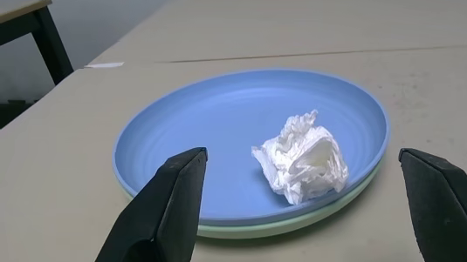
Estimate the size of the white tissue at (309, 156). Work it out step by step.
Physical size ~ 4.4 cm
Opposite edges: (268, 180), (336, 141)
Size in the image = sqrt((336 - 268)**2 + (180 - 141)**2) = 78 px
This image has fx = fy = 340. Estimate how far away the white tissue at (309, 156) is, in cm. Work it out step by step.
Distance from the camera = focal length * physical size / size in the image = 340 * 4.4 / 78 = 19.2 cm
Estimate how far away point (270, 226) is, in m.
0.181
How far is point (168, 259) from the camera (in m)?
0.083
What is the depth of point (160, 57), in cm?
49.8
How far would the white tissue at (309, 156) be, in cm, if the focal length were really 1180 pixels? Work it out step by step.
Distance from the camera = focal length * physical size / size in the image = 1180 * 4.4 / 78 = 66.6 cm
